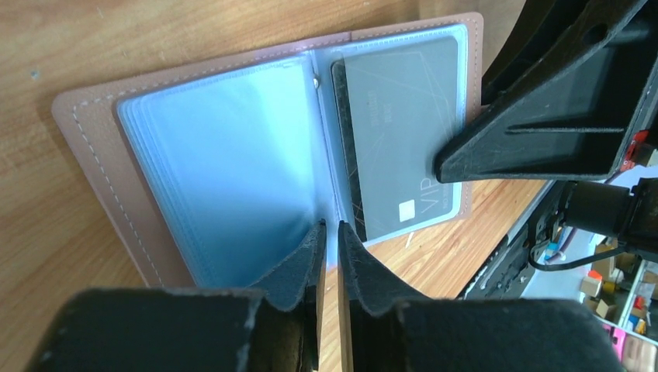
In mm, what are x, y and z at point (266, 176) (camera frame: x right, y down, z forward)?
(-25, -5, 123)

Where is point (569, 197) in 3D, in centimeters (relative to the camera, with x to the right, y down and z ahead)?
(28.8, 1.0, 40.9)

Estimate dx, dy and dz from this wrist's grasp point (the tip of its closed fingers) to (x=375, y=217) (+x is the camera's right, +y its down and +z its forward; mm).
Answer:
(21, -4, 9)

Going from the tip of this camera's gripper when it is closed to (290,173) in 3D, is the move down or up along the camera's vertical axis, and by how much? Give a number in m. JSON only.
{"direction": "up", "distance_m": 0.023}

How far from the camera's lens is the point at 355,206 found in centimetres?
15.3

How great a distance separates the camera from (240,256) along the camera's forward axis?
12.3cm

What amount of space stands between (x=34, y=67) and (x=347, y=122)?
9.5 cm

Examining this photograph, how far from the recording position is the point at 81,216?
0.094 m

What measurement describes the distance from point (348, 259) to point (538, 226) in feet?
1.185

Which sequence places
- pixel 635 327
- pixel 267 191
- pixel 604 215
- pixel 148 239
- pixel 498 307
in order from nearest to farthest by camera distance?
pixel 498 307, pixel 148 239, pixel 267 191, pixel 604 215, pixel 635 327

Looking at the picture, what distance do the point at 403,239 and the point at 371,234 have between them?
0.178ft

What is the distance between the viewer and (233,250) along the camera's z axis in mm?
121

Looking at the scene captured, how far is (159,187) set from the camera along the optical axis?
0.101m

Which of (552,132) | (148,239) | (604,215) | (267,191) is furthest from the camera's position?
(604,215)

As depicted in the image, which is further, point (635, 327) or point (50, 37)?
point (635, 327)

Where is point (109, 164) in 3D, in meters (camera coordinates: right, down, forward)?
(-0.063, -0.007, 0.093)

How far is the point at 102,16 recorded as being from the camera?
8.6 cm

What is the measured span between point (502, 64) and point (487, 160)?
0.158 ft

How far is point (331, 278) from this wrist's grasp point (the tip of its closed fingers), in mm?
36

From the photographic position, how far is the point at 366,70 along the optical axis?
130 millimetres

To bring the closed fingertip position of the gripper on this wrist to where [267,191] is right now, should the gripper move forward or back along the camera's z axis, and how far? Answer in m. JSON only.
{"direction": "back", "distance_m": 0.025}

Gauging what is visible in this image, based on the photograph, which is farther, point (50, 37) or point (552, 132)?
point (552, 132)

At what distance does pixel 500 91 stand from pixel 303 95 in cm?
9.8

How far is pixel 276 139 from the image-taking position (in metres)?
0.123

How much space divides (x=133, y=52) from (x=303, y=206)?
0.253ft

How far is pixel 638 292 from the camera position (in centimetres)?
360.2
